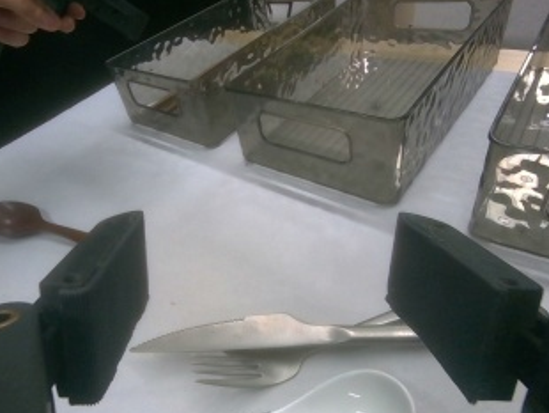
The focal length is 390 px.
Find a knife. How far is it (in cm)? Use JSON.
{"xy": [271, 330], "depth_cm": 22.1}
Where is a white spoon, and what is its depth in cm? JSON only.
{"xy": [362, 396], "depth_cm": 18.6}
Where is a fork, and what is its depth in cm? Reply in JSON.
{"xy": [245, 367], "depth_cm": 21.9}
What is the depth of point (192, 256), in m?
0.298
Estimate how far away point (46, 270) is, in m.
0.320
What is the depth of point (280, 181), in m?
0.339
